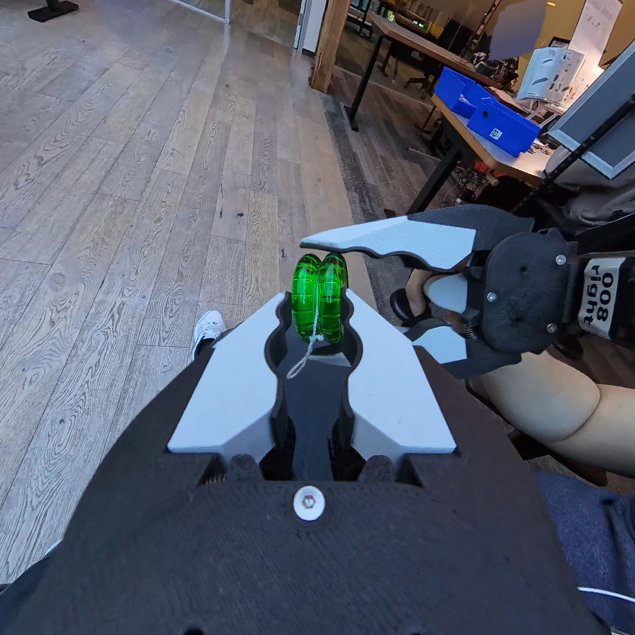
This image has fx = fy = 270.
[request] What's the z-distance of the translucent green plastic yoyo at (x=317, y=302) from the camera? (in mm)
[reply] 146
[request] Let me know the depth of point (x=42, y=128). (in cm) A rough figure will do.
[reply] 132
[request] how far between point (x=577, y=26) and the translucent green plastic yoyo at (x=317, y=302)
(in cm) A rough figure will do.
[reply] 214
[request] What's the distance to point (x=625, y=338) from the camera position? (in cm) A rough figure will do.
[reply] 11
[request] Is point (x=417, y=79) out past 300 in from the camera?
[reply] No
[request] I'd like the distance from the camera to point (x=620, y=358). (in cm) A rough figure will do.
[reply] 186
